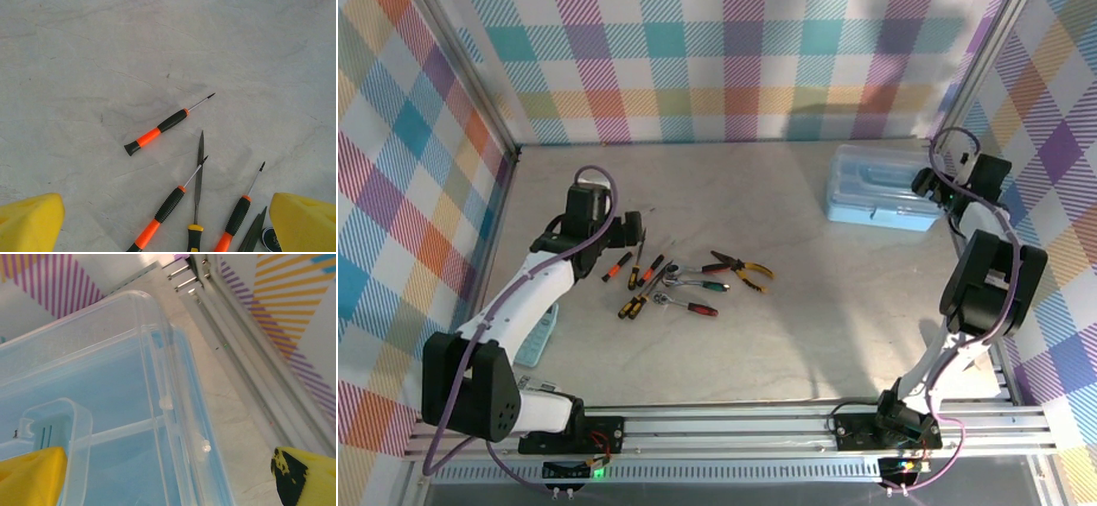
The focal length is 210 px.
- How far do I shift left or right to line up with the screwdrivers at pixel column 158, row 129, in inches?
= 0.4 to the left
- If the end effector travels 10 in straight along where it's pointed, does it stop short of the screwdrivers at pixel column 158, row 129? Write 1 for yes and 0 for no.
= 0
